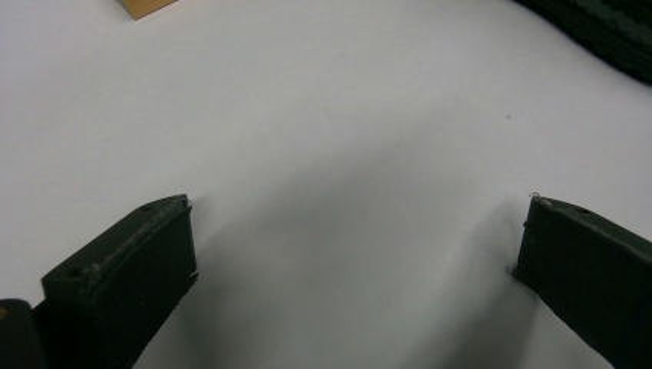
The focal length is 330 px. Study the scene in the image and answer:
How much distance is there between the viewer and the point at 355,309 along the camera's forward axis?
0.10m

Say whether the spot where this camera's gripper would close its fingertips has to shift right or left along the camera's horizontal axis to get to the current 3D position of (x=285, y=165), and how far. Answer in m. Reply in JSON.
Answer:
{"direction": "left", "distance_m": 0.024}

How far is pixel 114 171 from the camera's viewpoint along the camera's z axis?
0.11 m

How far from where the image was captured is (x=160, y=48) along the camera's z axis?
137 mm

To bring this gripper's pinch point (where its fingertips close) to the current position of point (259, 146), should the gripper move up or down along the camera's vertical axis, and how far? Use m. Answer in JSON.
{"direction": "up", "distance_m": 0.021}

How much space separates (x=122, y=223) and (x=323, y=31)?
110 millimetres

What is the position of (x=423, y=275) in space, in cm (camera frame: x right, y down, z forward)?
(2.9, 2.7, 9.9)

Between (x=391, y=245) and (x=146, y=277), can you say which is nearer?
(x=146, y=277)

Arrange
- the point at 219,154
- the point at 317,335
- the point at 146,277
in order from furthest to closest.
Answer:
the point at 219,154 > the point at 317,335 > the point at 146,277

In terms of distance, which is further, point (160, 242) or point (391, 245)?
point (391, 245)

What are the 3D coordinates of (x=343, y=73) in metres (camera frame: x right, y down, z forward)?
(0.007, -0.044, 0.132)

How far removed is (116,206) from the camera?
10.8cm

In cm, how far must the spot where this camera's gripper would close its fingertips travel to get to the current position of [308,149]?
2.5

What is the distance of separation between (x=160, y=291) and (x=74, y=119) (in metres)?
0.09

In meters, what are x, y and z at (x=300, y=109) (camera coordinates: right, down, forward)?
(-0.010, -0.028, 0.124)

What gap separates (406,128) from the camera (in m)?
0.12

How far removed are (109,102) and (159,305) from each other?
0.09 meters

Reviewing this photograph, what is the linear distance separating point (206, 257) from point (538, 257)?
0.295 ft

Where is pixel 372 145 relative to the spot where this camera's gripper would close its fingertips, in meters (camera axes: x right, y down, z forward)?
(0.007, -0.021, 0.004)

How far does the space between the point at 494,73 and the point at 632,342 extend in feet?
0.34

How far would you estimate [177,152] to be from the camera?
0.12 meters

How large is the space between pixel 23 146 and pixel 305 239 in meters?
0.11

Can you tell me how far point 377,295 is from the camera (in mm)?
97

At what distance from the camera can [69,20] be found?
0.472 feet

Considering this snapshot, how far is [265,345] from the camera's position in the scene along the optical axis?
0.300 feet

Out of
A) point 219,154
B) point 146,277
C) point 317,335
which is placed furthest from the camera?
point 219,154

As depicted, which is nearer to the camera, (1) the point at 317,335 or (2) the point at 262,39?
(1) the point at 317,335
